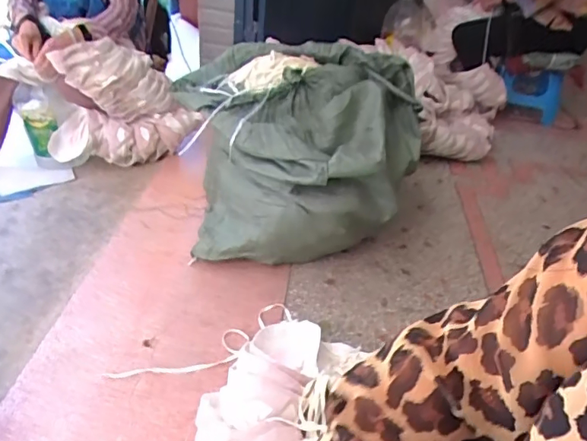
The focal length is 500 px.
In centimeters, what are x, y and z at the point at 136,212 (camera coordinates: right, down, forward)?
(-49.2, -2.5, 156.0)

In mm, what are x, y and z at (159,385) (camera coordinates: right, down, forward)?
(-276, 340, 1024)

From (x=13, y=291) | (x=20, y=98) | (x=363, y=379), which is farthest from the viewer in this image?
(x=20, y=98)

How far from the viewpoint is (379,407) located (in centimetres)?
30.9

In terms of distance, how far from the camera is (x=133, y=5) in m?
1.602

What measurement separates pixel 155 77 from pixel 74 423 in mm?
1054

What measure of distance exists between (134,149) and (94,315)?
719 mm

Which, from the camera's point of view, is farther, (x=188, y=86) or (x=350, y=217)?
(x=188, y=86)

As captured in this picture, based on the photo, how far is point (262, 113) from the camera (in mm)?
1350

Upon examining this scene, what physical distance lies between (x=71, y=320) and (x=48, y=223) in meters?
0.442

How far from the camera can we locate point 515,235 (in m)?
1.629

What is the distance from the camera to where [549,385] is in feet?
0.868

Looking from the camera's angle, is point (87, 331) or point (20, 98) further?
point (20, 98)

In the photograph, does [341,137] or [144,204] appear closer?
[341,137]

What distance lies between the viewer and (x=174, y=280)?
1271mm

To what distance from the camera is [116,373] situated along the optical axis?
1.045m

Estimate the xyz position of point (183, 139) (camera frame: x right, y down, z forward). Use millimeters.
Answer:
(-400, -295, 1815)

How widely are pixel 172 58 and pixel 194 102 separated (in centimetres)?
100.8

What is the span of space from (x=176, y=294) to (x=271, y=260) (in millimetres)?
271

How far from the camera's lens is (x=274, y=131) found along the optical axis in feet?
4.072

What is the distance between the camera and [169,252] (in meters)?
1.371

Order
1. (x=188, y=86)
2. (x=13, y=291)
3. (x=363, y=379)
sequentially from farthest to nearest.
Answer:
1. (x=188, y=86)
2. (x=13, y=291)
3. (x=363, y=379)

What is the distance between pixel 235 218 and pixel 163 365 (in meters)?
0.437
